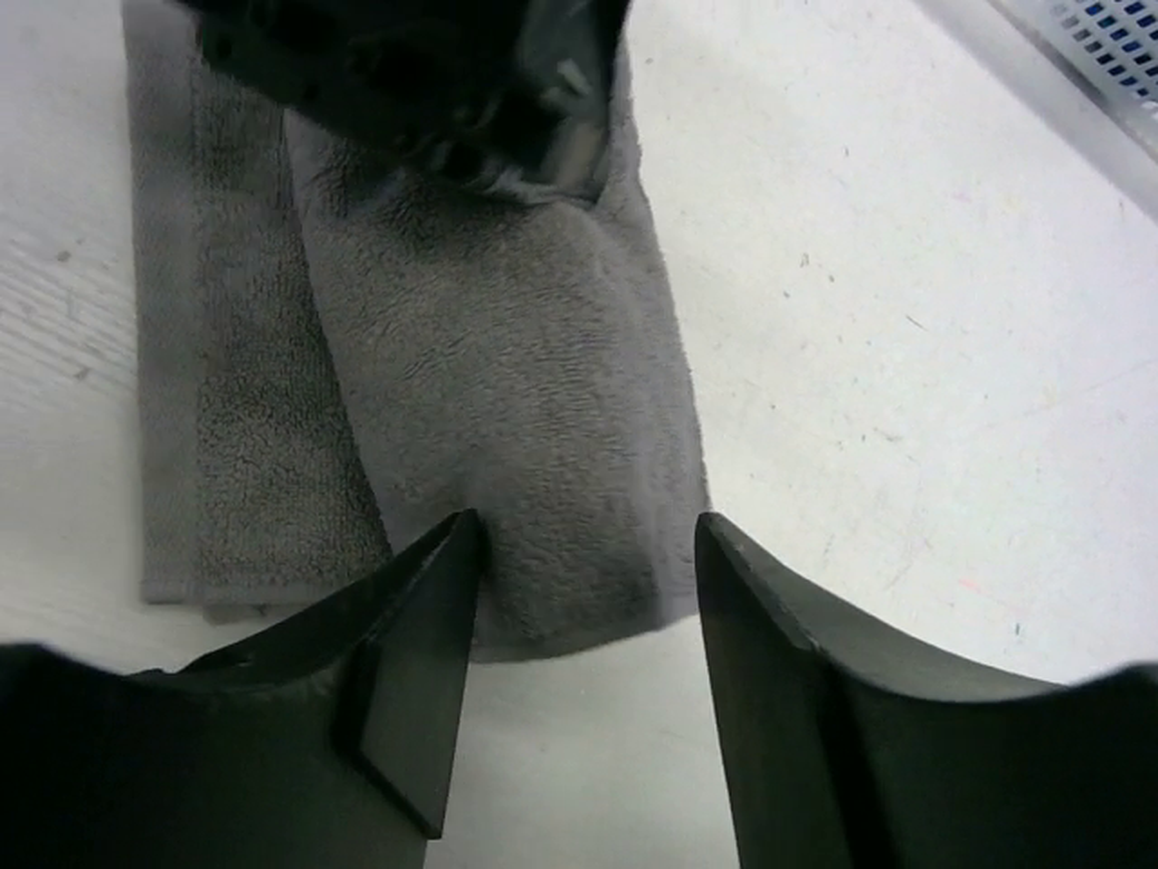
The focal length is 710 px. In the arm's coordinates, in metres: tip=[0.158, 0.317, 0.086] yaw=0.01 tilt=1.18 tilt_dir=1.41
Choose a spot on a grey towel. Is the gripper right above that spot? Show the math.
Grey towel: pixel (509, 379)
Where the gripper would land: (586, 531)
Gap right in the image ≈ -0.019 m
Gap up in the image ≈ 0.029 m
Image right, in the arm's axes = (cos(yaw), sin(yaw)) = (cos(0.01), sin(0.01)) = (1.000, 0.010)
Image up, in the arm's axes = (-sin(yaw), cos(yaw)) = (-0.010, 1.000)
Move = gap right × image right + gap up × image up = -0.019 × (1.000, 0.010) + 0.029 × (-0.010, 1.000) = (-0.019, 0.029) m
Goal = tip + move = (0.158, 0.317) + (-0.019, 0.029) = (0.139, 0.346) m
Length of the move = √((-0.019)² + 0.029²) = 0.035 m
Lined up (within 0.02 m)? 0.035 ≥ 0.02, so no
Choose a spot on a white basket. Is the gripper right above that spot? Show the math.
White basket: pixel (1108, 37)
Where the gripper would land: (586, 531)
Gap right in the image ≈ 0.316 m
Gap up in the image ≈ 0.289 m
Image right, in the arm's axes = (cos(yaw), sin(yaw)) = (cos(0.01), sin(0.01)) = (1.000, 0.010)
Image up, in the arm's axes = (-sin(yaw), cos(yaw)) = (-0.010, 1.000)
Move = gap right × image right + gap up × image up = 0.316 × (1.000, 0.010) + 0.289 × (-0.010, 1.000) = (0.313, 0.292) m
Goal = tip + move = (0.158, 0.317) + (0.313, 0.292) = (0.471, 0.609) m
Length of the move = √(0.313² + 0.292²) = 0.428 m
Lined up (within 0.02 m)? 0.428 ≥ 0.02, so no
